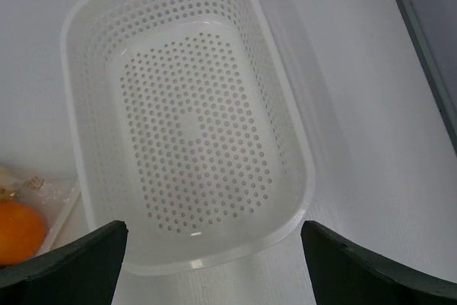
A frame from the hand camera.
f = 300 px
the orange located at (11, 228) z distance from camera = 34.8 centimetres.
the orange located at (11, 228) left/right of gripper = Left.
